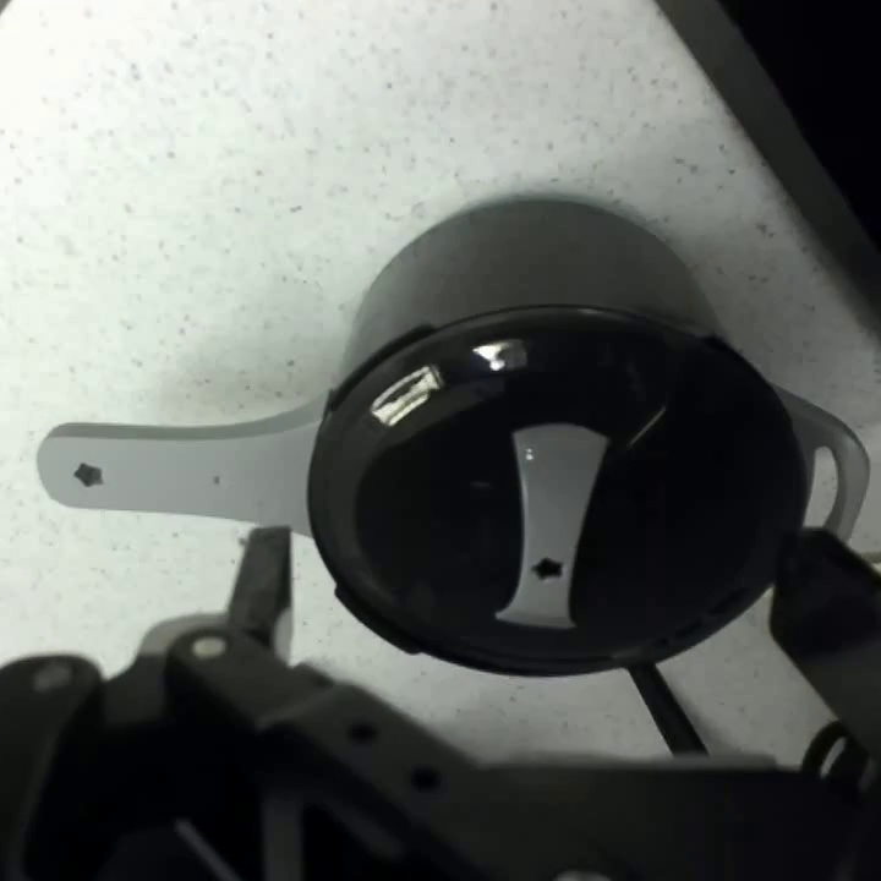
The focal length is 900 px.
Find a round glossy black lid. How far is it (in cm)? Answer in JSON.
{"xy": [446, 502], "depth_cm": 20.1}
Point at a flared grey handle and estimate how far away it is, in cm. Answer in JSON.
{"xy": [551, 521], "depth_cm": 19.8}
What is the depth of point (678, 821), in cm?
8.7
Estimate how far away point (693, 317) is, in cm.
19.5
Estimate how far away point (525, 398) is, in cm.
18.5
